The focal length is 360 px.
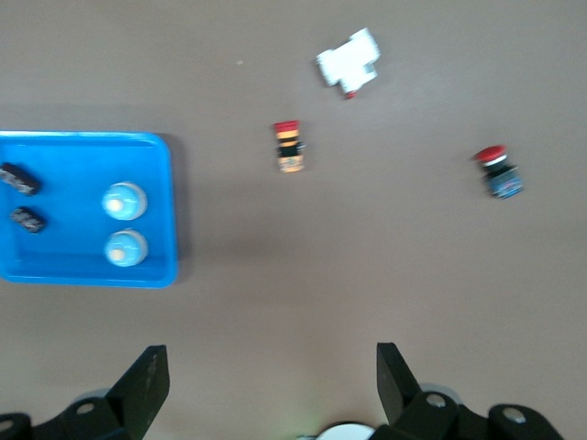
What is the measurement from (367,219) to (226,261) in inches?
10.05

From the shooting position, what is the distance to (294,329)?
651mm

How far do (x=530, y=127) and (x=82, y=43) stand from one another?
711 mm

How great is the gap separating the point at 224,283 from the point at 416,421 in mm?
568

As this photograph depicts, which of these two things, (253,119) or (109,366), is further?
(109,366)

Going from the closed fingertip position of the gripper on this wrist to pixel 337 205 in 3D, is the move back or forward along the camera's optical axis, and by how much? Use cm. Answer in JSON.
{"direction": "forward", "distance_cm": 42.6}

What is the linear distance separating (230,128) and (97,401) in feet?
1.664

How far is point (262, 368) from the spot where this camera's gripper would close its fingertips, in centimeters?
56.1

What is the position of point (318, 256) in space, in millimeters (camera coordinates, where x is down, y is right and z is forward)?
(60, 40, 613)

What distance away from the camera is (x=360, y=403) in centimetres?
68.2

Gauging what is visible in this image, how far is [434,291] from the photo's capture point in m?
0.617

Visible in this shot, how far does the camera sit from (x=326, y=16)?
1.713 feet

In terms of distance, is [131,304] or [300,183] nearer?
[300,183]

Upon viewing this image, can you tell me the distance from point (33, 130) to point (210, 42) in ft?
1.102

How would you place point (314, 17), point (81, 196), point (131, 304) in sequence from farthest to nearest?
point (131, 304) → point (81, 196) → point (314, 17)

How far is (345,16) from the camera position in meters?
0.520

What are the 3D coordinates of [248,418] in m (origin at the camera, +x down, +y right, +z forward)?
(0.395, -0.095, 0.706)

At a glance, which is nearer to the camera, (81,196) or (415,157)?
(415,157)

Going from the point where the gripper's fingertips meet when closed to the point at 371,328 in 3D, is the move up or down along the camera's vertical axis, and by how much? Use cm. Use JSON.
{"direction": "down", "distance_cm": 13.4}

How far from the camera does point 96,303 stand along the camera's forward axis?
0.663 m

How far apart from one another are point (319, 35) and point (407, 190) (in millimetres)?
275

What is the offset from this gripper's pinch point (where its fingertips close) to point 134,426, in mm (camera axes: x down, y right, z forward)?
(9, -43, -45)

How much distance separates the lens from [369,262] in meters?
0.611

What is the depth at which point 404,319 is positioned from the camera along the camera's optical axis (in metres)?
0.633

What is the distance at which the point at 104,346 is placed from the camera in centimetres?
68.5

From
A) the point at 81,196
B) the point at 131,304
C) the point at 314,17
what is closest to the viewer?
the point at 314,17

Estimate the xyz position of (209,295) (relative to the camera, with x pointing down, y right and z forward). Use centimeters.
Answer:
(13.5, -15.6, 64.4)
